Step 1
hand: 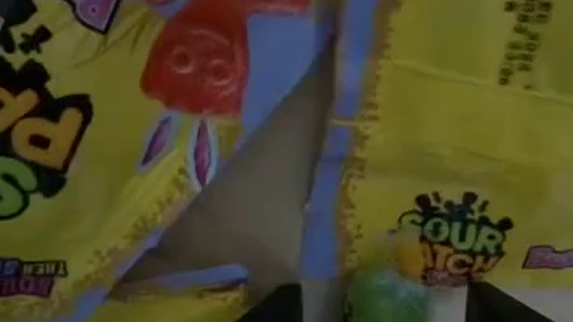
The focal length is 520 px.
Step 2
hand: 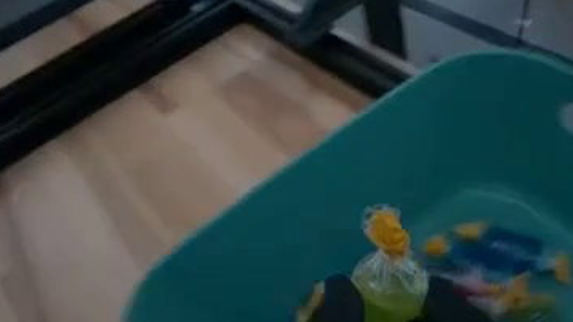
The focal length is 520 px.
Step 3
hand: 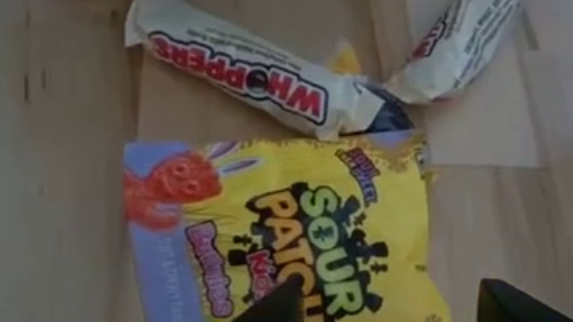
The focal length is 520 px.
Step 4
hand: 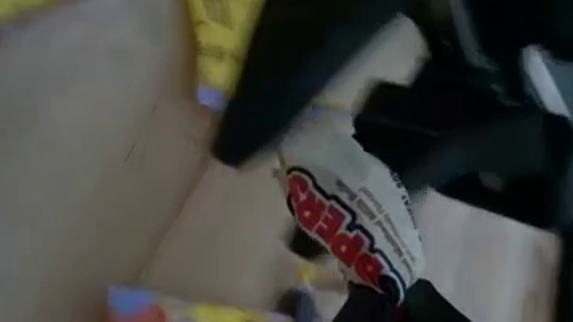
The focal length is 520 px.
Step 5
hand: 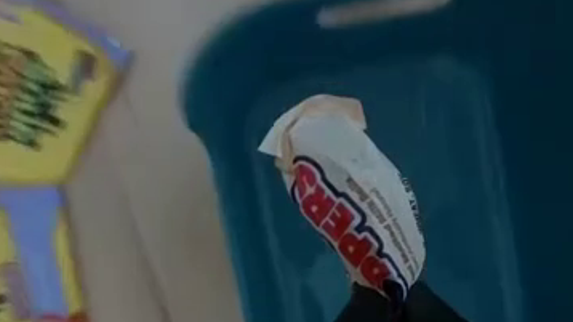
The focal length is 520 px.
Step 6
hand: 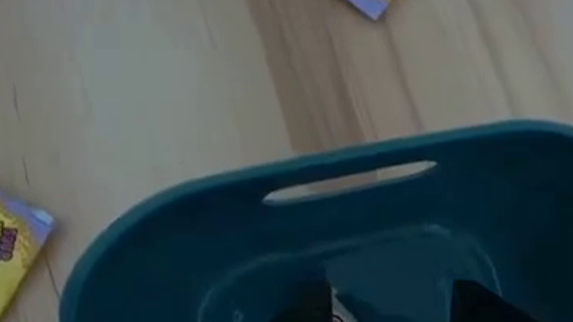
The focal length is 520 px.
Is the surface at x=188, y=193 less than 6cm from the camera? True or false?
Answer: False.
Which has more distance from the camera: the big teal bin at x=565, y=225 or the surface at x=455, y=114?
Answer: The surface at x=455, y=114 is more distant.
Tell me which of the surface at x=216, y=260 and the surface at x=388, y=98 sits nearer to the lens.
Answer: the surface at x=216, y=260
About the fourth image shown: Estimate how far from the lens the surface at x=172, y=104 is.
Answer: About 23.6cm from the camera.
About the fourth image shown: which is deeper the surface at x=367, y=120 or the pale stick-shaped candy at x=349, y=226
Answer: The surface at x=367, y=120 is farther.
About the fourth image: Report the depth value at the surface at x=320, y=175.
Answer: The surface at x=320, y=175 sits about 10.5cm away.
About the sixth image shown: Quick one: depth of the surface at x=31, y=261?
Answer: Estimated at 18.4cm.
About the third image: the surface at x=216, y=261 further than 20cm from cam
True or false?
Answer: False.
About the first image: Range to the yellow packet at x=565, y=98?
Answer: 8.4cm, roughly.
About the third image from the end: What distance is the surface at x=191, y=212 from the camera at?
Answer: Roughly 22.8cm from the viewpoint.
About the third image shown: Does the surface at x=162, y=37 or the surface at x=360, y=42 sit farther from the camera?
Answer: It would be the surface at x=360, y=42.
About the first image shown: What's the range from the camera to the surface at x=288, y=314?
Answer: Depth: 8.7cm.
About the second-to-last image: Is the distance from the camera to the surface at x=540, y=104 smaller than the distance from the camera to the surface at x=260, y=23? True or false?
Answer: False.
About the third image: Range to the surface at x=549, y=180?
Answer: Around 17.4cm.
